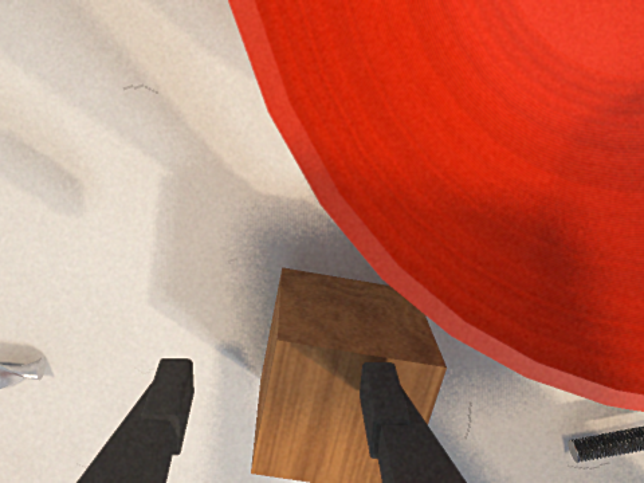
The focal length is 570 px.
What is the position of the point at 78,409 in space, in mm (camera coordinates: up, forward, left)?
(-45, 151, 66)

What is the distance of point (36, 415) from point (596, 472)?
156mm

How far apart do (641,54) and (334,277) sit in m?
0.079

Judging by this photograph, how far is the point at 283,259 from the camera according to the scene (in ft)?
0.447

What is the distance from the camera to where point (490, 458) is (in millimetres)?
161

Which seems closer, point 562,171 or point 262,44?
point 262,44

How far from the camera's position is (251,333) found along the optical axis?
14.4cm

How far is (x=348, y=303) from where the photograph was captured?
0.126 m

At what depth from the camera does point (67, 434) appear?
15.3 centimetres

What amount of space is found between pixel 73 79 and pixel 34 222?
0.035 m

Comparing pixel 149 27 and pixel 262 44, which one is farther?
pixel 149 27

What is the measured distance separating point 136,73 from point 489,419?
12.4 cm

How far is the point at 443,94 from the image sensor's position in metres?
0.108

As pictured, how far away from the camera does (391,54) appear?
0.100m

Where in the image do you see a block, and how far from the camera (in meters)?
(329,374), 0.110 meters

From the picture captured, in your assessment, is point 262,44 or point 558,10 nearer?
point 262,44

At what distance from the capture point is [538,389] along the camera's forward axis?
153mm

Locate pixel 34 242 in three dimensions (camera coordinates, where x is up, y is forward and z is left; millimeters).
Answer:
(0, 132, 68)
